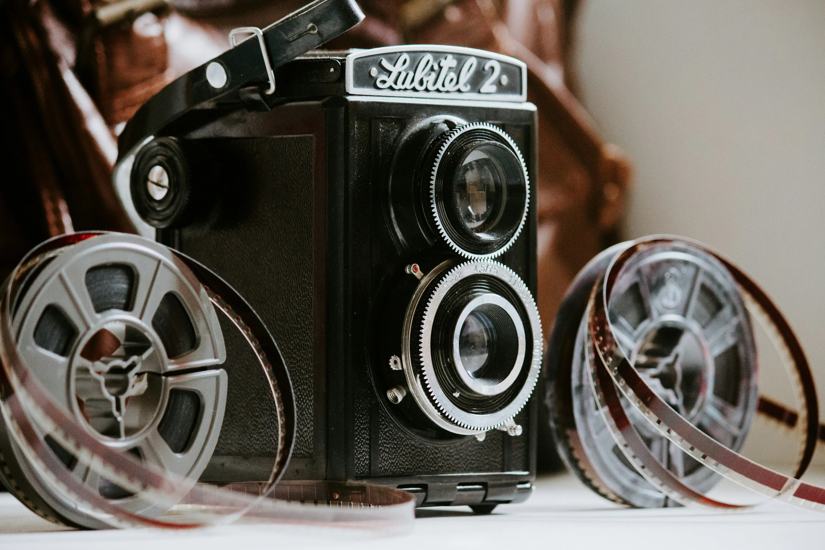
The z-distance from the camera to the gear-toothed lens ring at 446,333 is 0.379 meters.
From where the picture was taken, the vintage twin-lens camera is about 0.380 meters away.
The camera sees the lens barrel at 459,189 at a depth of 0.382 meters.
